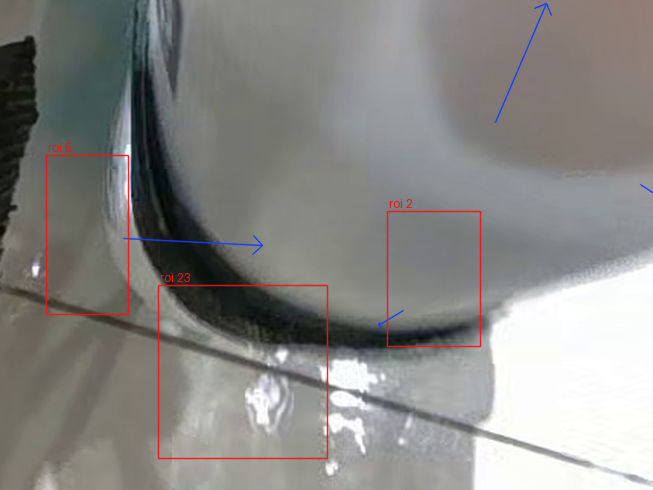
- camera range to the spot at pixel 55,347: 0.273 meters
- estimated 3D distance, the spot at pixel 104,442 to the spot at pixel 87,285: 0.043 meters
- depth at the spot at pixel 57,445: 0.272 meters
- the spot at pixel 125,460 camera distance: 0.275 meters
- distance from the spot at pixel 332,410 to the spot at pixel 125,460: 0.060 meters
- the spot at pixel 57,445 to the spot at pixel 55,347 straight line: 0.026 meters
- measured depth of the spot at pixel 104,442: 0.274 meters
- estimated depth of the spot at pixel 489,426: 0.297 meters
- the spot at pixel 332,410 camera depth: 0.287 meters
